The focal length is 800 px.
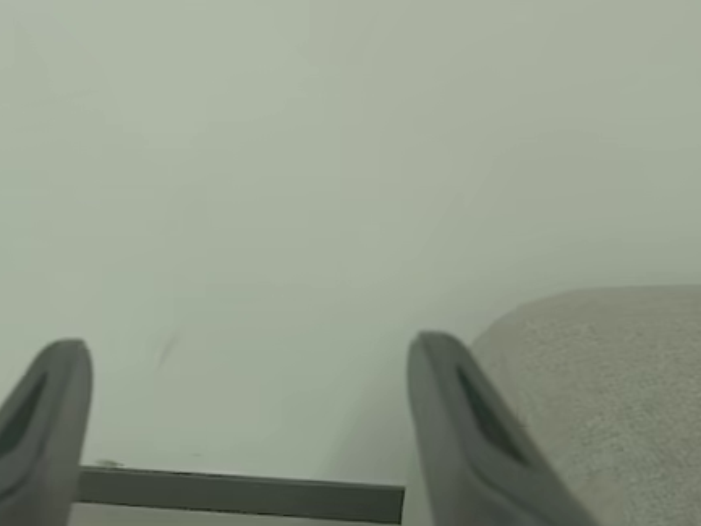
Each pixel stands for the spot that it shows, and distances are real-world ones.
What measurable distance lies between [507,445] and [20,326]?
0.619 metres

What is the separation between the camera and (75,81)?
0.539m

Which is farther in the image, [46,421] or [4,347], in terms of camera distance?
[4,347]

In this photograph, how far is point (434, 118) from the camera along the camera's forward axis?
55.6 cm

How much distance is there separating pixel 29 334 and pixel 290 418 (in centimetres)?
23.2

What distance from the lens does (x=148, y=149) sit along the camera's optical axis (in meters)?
0.563

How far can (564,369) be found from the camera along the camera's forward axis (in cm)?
40.7

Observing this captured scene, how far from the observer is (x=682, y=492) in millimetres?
321

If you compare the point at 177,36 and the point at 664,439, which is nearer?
the point at 664,439

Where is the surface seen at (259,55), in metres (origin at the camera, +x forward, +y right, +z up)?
(0.535, -0.059, 0.134)

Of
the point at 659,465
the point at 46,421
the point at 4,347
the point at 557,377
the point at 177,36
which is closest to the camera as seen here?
the point at 46,421

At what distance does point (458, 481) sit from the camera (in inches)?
3.32

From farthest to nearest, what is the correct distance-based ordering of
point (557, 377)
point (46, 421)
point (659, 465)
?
point (557, 377) > point (659, 465) > point (46, 421)

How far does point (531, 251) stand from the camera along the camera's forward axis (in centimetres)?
60.3

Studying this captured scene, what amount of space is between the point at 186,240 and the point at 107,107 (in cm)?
11.3

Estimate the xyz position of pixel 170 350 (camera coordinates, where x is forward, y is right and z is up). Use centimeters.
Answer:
(64.6, -14.6, -7.2)

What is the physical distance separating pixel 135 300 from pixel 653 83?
38.7 cm

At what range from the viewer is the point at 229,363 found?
65.2 centimetres

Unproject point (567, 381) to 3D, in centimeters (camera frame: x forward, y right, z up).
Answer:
(39.9, 10.1, -5.7)

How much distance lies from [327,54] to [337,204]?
10.5 centimetres

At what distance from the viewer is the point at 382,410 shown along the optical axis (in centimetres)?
67.3

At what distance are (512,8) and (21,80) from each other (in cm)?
32.2

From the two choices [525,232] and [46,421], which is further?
[525,232]
